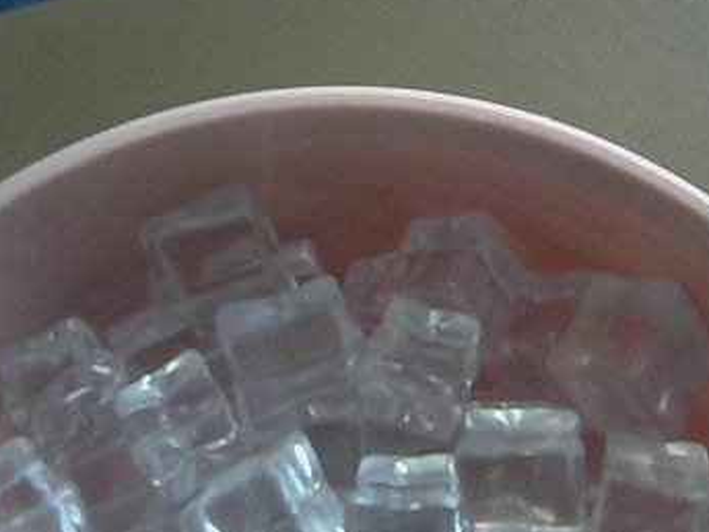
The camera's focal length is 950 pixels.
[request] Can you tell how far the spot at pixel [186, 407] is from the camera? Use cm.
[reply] About 19.0 cm.
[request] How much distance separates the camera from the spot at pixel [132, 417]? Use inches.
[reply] About 7.6 in.
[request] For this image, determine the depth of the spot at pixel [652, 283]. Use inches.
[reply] About 7.0 in.
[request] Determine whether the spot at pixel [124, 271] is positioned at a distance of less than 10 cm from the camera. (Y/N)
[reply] N.
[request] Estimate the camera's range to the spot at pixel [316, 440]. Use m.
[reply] About 0.185 m.
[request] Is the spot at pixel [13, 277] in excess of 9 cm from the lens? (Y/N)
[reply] Y.
